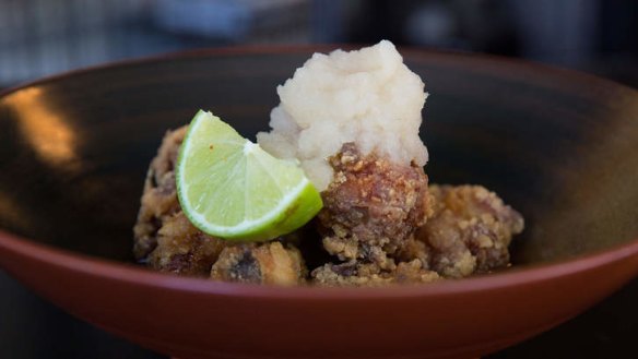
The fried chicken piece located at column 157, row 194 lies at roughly 474 millimetres from the camera.
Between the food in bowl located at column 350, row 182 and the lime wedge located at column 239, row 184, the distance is 37 millimetres.
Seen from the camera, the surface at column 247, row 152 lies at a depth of 414 millimetres.
